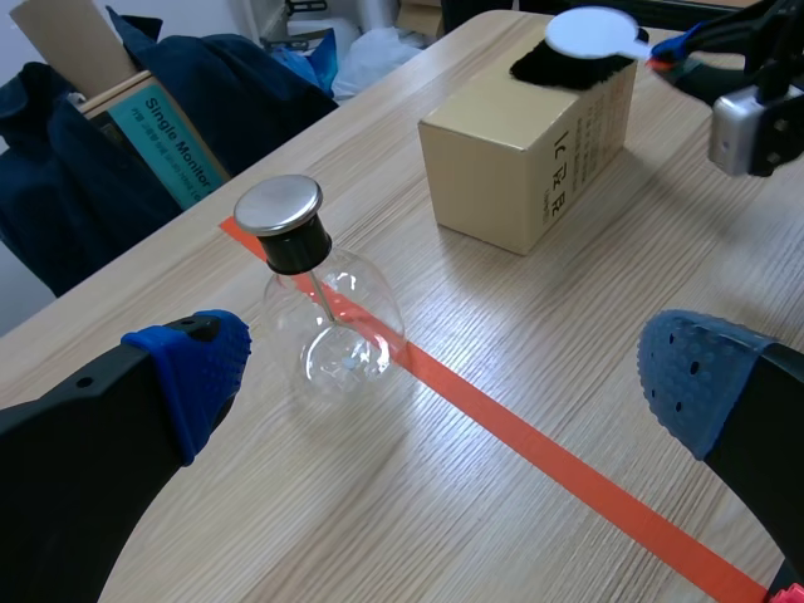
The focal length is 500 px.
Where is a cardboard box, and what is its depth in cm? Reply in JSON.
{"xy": [515, 150], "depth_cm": 33.5}
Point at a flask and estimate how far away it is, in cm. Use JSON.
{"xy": [333, 329], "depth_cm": 31.9}
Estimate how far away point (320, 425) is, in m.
0.349
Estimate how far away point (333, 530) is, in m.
0.302
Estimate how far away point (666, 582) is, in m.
0.251
